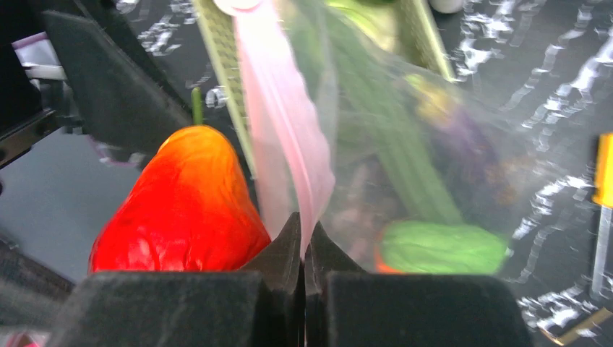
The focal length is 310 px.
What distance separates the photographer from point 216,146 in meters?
0.116

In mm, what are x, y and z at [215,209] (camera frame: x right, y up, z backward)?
(-28, -10, -96)

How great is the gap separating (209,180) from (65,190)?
60.4cm

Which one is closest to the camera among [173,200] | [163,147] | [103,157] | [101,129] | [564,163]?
[173,200]

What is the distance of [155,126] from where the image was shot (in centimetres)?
13.7

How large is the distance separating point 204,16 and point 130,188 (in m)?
0.307

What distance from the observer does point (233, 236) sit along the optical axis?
0.093 metres

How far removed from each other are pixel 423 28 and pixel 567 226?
247 millimetres

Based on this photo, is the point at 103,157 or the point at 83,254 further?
the point at 83,254

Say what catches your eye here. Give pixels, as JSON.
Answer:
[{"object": "cucumber", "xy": [441, 248]}, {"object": "zipper", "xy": [295, 144]}]

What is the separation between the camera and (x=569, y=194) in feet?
1.024

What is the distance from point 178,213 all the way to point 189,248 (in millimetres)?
11

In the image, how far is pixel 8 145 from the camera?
12.9 centimetres

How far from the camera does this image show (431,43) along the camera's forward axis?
26.6 cm

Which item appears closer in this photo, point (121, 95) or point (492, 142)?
point (121, 95)

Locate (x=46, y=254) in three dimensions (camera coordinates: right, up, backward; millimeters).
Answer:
(-494, -147, -588)

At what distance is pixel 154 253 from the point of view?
0.082 m

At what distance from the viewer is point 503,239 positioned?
1.101 ft
